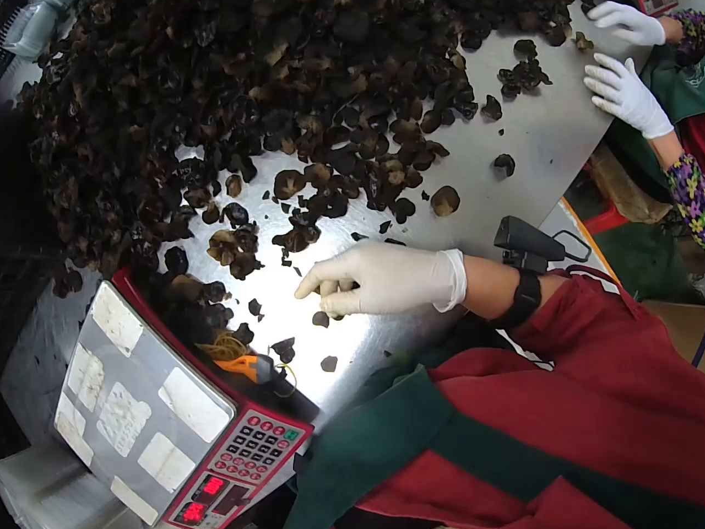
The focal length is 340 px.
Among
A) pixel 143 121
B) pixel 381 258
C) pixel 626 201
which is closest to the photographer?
pixel 381 258

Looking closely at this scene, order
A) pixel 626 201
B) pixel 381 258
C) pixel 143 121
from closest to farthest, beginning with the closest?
1. pixel 381 258
2. pixel 143 121
3. pixel 626 201

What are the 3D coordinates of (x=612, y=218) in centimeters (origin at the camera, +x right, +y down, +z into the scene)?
(82.6, -14.0, 83.9)

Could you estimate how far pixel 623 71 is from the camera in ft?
1.13

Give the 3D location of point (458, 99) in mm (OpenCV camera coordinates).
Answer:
(137, -215, 388)

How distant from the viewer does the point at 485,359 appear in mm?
303

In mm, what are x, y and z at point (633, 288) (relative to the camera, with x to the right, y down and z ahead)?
(1839, 171, 1656)

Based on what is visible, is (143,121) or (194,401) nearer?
(194,401)

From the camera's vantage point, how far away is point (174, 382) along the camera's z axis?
1.014ft

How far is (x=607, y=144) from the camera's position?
616 mm

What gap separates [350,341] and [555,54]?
0.56 metres

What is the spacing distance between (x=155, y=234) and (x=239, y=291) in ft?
0.47

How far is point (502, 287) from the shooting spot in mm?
281

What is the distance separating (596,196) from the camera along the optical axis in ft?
4.04

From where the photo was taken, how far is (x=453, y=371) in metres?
0.29

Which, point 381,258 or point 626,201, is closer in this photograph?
point 381,258

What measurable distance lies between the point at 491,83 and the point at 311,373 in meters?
0.47

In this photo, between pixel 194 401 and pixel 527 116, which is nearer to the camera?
pixel 194 401

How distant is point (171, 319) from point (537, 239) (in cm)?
43.2

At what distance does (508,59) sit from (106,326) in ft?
2.17

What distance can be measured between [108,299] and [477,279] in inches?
15.43

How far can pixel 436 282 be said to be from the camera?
0.28m

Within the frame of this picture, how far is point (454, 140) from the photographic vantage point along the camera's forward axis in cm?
41.1
